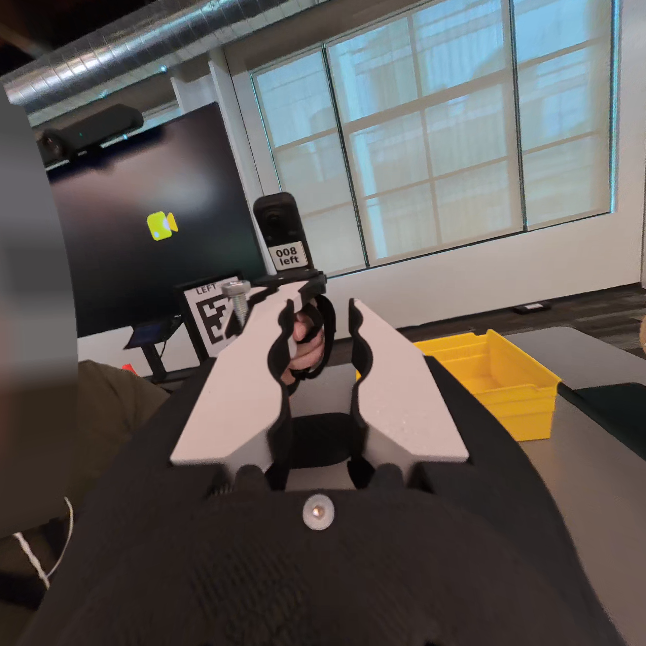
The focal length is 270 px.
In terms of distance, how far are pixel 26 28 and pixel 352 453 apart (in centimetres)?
382.5

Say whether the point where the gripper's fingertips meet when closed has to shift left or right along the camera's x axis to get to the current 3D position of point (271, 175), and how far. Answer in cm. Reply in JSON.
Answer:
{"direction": "left", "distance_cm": 52.3}

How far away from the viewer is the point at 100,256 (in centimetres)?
163.3

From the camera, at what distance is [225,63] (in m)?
2.474

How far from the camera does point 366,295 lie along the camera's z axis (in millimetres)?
2958

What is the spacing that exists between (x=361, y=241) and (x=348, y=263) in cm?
26.5

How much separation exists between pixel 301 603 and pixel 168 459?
4.1 centimetres

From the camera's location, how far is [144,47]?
1.951 metres

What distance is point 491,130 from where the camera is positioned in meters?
2.477

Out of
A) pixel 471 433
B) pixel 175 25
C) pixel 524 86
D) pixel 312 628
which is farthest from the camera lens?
pixel 524 86

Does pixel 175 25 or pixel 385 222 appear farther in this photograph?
pixel 385 222

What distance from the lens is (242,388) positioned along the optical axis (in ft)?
0.265

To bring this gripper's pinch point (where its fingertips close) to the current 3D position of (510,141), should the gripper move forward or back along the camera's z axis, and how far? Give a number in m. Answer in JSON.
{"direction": "forward", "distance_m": 2.327}

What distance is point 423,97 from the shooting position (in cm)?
248.0

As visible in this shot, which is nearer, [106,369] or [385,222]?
[106,369]

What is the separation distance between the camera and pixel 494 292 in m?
2.776

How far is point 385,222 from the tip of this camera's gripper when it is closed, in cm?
292.1

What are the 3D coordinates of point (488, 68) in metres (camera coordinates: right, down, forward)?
(1.438, -2.220, 2.361)

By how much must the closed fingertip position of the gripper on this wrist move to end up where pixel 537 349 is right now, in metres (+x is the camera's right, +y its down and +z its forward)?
(0.500, 0.074, 0.477)

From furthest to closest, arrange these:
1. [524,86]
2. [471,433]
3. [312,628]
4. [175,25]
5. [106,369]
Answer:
[524,86]
[175,25]
[106,369]
[471,433]
[312,628]

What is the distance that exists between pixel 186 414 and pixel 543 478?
0.451 m

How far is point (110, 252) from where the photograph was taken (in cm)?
161.5

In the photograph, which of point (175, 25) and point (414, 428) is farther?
point (175, 25)

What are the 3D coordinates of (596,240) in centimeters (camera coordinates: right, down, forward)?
(255.5, -77.0, 253.6)

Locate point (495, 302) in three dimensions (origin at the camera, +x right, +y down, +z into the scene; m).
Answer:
(1.785, -0.207, 2.800)

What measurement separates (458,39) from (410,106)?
589 mm

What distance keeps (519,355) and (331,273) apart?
8.689ft
